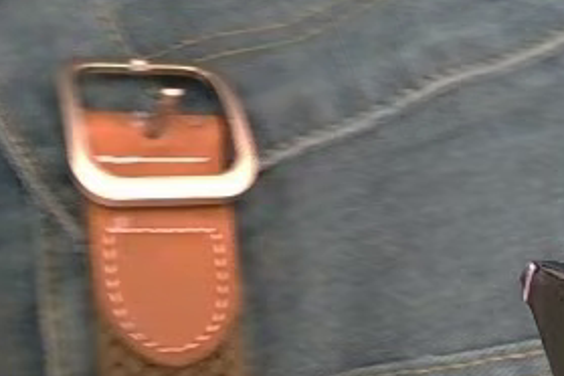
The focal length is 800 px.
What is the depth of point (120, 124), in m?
0.174
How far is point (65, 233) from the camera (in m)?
0.171
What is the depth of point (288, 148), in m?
0.183
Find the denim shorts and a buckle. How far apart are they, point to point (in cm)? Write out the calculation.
Denim shorts: at (518, 3), depth: about 18.6 cm
Buckle: at (106, 186), depth: about 16.4 cm
Difference in the image plane: about 10.4 cm
Depth difference = 18.6 - 16.4 = 2.2 cm
Total distance = sqrt(difference in the image plane^2 + depth difference^2) = sqrt(10.4^2 + 2.2^2) = 10.6 cm
